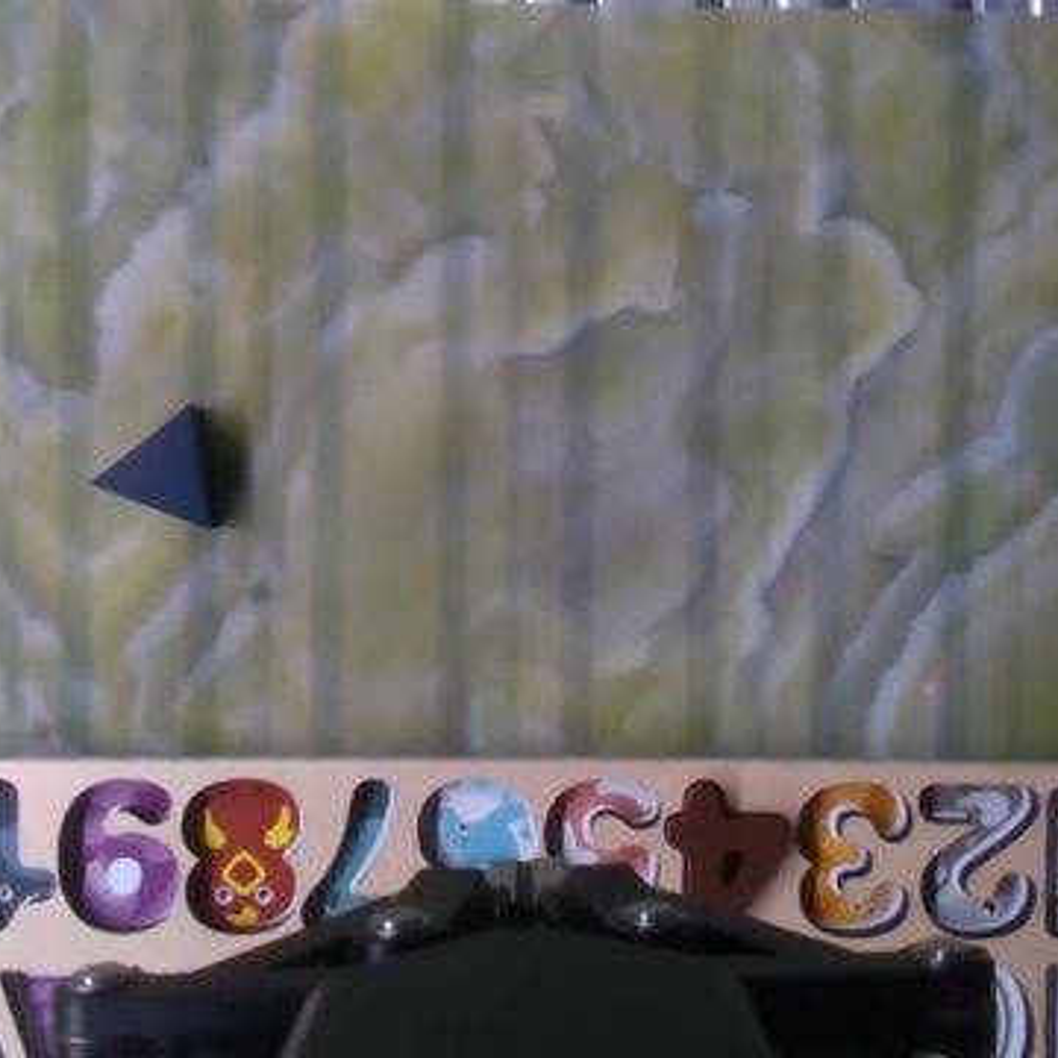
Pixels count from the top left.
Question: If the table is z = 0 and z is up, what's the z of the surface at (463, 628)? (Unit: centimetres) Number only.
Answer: 0.0

